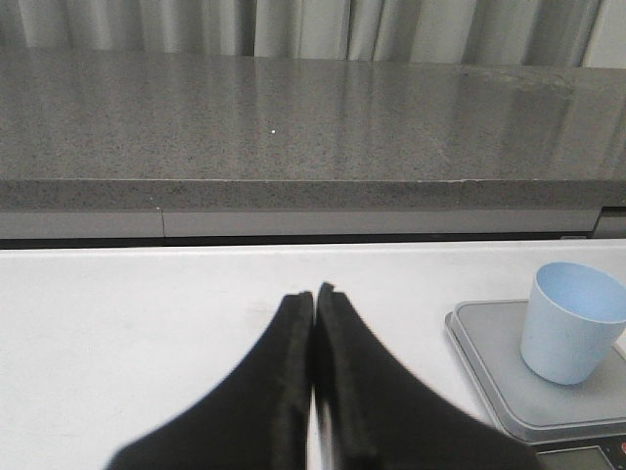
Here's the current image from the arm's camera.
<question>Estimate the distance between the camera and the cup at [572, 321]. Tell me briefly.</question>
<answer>14.4 inches or so.</answer>
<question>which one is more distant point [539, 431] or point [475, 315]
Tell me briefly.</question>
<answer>Point [475, 315], it's more distant.</answer>
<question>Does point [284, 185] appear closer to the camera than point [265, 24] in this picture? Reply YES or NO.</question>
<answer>YES</answer>
